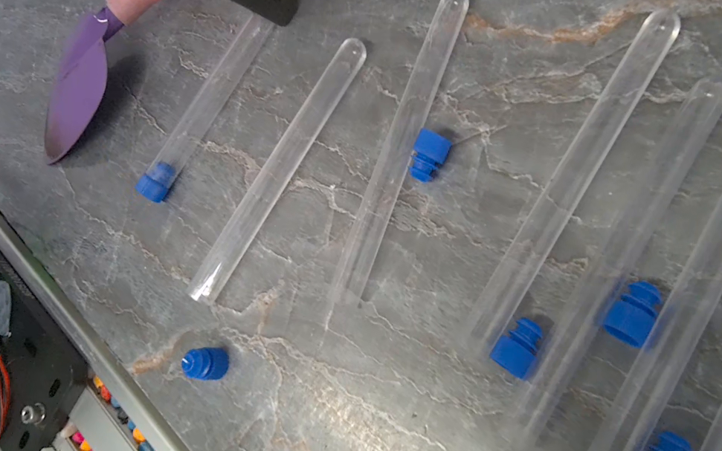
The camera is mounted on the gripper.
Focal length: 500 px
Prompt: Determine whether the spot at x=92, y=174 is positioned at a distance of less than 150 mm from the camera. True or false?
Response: False.

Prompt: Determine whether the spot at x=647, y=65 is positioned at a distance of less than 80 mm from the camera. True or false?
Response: False.

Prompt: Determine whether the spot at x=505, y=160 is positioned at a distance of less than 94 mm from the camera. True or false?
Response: False.

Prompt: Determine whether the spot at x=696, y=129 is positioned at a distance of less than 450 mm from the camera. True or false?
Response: True.

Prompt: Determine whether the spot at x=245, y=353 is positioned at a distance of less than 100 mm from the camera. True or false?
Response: False.

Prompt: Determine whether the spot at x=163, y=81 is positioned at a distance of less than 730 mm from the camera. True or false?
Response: True.

